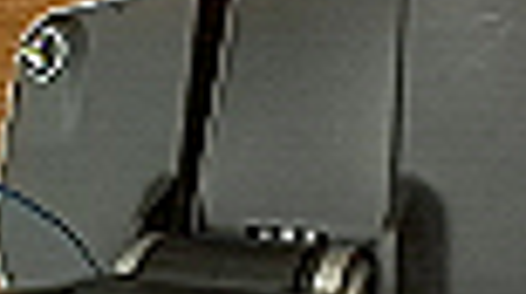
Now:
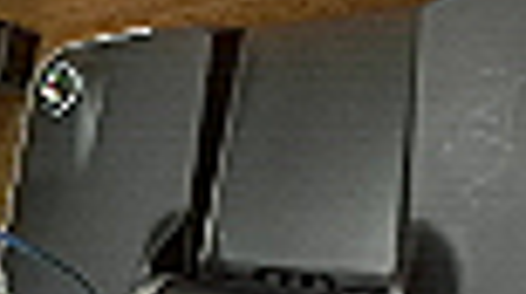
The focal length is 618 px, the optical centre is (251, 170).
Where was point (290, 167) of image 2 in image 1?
[279, 125]
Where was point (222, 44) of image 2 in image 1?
[208, 4]
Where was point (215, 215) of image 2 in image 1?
[206, 174]
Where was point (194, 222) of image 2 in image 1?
[183, 183]
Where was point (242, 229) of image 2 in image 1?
[233, 186]
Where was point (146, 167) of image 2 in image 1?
[135, 130]
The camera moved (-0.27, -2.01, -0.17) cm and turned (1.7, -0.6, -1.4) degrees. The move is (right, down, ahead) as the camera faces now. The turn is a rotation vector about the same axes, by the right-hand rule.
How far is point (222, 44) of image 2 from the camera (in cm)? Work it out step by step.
Match in image 1: (208, 4)
Lens distortion: small
Corrected for the turn = (208, 4) rotated by (-1.7, 0.6, 1.4) degrees = (219, 23)
Parallax in y = 23 - 44 = -21 px
Pixels from centre = 23 - 170 = -147 px
Depth = (focal length * move down - pixels from centre * move ahead) / parallax = (618 * (-2.01) - (-147) * (-0.17)) / (-21) = (-1242.18 - 24.99) / (-21) = -1267.17 / (-21) = 60.3 cm
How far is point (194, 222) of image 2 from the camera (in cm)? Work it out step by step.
Match in image 1: (183, 183)
Lens distortion: small
Corrected for the turn = (183, 183) rotated by (-1.7, 0.6, 1.4) degrees = (189, 200)
Parallax in y = 200 - 222 = -22 px
Pixels from centre = 200 - 170 = 30 px
Depth = (focal length * move down - pixels from centre * move ahead) / parallax = (618 * (-2.01) - 30 * (-0.17)) / (-22) = (-1242.18 - (-5.1)) / (-22) = -1237.08 / (-22) = 56.2 cm
